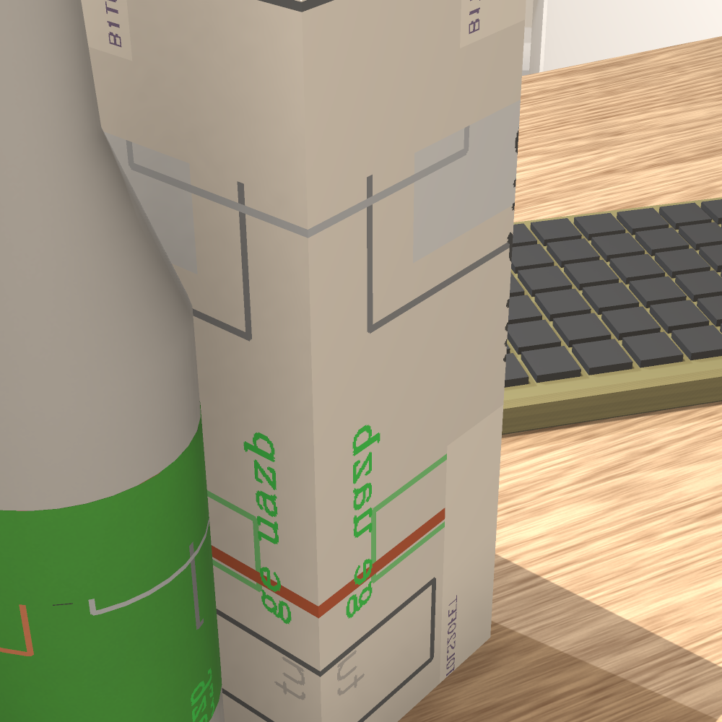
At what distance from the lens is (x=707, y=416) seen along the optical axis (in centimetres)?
49.7

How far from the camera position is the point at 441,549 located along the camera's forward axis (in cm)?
36.2

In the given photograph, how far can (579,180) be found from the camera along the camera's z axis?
66.3 cm

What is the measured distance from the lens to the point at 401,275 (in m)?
0.306

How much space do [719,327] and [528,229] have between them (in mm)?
96

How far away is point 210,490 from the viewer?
33.4cm

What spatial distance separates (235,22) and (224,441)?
10.0 centimetres

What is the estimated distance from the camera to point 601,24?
1555mm

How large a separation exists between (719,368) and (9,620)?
293mm

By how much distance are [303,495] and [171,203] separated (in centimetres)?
6.9

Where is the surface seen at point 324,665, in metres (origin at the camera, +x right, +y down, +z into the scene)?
(-0.009, 0.071, 0.336)

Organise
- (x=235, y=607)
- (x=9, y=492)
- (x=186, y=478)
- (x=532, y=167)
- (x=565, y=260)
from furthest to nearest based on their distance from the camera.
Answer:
(x=532, y=167) → (x=565, y=260) → (x=235, y=607) → (x=186, y=478) → (x=9, y=492)

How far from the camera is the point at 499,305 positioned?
1.124 ft

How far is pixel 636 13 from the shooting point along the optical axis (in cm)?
149.9

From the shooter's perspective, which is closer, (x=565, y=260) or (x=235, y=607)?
(x=235, y=607)

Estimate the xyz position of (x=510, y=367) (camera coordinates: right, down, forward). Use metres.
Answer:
(0.051, 0.002, 0.493)

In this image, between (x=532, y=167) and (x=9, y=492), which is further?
(x=532, y=167)

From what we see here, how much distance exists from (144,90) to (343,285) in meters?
0.056

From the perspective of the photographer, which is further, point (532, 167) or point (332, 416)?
point (532, 167)

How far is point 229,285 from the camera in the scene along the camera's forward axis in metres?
0.298

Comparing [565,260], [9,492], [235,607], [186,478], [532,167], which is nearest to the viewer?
[9,492]

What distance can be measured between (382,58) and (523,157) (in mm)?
419

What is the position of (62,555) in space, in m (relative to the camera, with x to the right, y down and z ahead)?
(-0.057, 0.037, 0.273)
